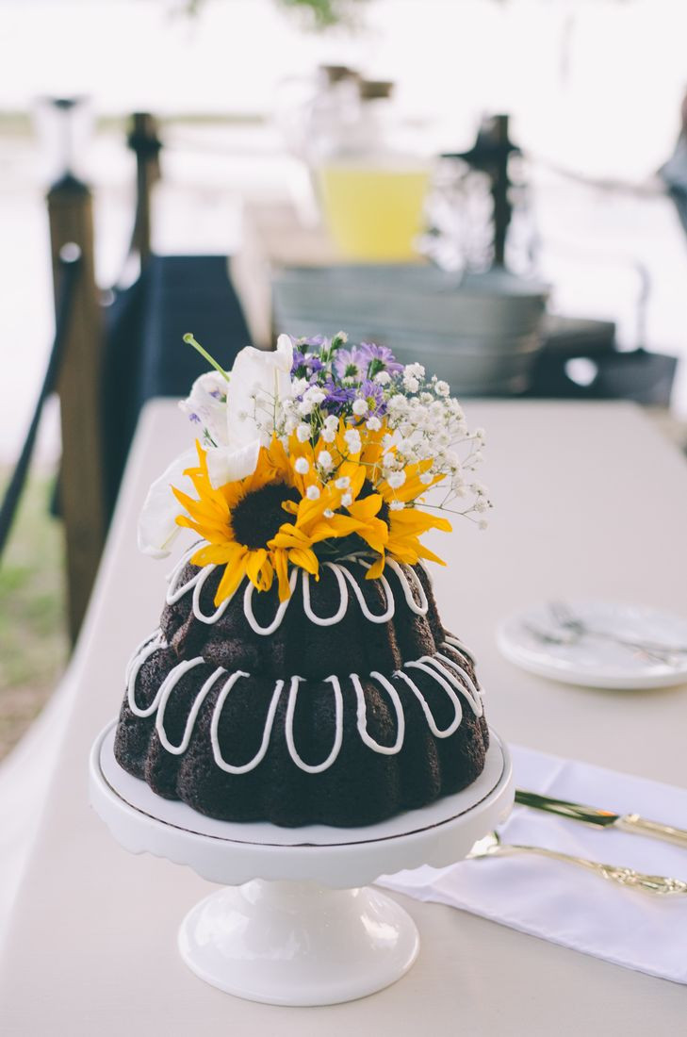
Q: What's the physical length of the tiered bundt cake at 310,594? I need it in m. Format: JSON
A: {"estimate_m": 0.32}
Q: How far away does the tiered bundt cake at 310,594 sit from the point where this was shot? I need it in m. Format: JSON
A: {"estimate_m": 1.23}
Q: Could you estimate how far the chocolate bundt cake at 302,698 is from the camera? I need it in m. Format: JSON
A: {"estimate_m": 1.21}
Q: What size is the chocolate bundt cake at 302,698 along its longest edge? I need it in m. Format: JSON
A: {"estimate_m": 0.23}
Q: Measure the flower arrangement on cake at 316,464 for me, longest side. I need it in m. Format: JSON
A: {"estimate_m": 0.22}
